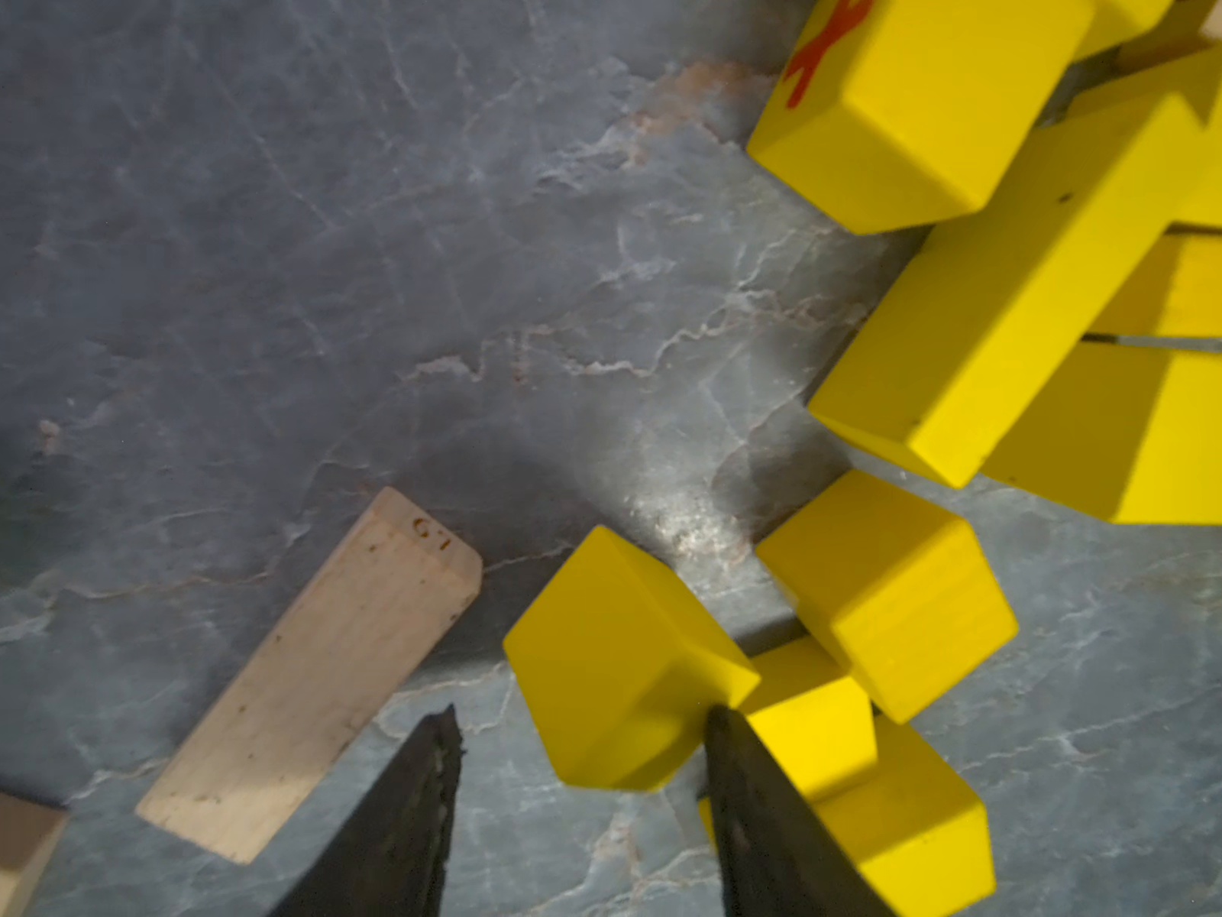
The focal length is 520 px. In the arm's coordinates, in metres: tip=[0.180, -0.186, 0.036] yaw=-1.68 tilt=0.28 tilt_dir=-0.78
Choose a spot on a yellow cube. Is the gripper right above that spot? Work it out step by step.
Yellow cube: pixel (622, 665)
Where the gripper would land: (568, 743)
Error right in the picture ~ 0.007 m
Error up in the picture ~ 0.020 m
Picture right, in the arm's axes = (cos(yaw), sin(yaw)) = (cos(-1.68), sin(-1.68)) = (-0.109, -0.994)
Picture up, in the arm's axes = (-sin(yaw), cos(yaw)) = (0.994, -0.109)
Move = error right * picture right + error up * picture up = 0.007 * (-0.109, -0.994) + 0.020 * (0.994, -0.109) = (0.019, -0.009) m
New position = tip + move = (0.180, -0.186) + (0.019, -0.009) = (0.199, -0.195) m
Length of the move = sqrt(0.019**2 + (-0.009)**2) = 0.021 m
Lined up (within 0.02 m)? 0.021 >= 0.02, so no
